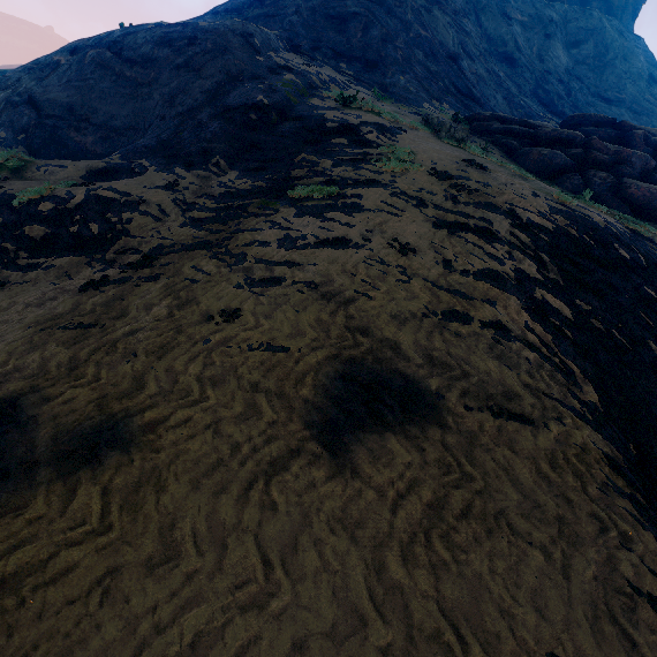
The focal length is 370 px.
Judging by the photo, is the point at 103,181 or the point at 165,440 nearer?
the point at 165,440

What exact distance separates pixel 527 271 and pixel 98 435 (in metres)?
7.58

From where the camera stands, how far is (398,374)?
4491mm

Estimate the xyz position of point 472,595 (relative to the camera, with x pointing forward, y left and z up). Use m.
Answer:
(2.75, -1.05, -1.96)

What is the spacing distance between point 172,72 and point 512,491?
21.4m

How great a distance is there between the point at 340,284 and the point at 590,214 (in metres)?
9.03

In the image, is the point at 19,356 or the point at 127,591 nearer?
the point at 127,591

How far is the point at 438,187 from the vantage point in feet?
31.1

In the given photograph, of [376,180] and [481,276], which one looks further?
[376,180]

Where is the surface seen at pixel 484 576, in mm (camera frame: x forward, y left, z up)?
(2865, -1192, -1898)

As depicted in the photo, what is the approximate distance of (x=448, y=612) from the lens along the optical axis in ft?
8.67

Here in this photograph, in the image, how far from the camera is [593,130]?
866 inches

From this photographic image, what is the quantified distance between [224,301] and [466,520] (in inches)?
169

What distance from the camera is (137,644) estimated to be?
2.31 m

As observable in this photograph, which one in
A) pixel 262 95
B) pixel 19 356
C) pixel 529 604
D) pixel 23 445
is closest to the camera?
pixel 529 604

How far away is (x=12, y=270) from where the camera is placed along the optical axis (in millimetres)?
8165

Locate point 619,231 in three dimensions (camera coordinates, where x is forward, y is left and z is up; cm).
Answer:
(1065, -831, 279)

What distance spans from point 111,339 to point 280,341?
93.7 inches

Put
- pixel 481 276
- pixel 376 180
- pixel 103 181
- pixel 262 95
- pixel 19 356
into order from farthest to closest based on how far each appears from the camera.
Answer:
pixel 262 95 > pixel 103 181 > pixel 376 180 > pixel 481 276 > pixel 19 356

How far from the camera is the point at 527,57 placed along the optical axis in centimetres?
3876

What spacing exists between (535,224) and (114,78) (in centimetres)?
2032

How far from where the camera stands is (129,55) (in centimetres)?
1784

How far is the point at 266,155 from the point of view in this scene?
1249cm
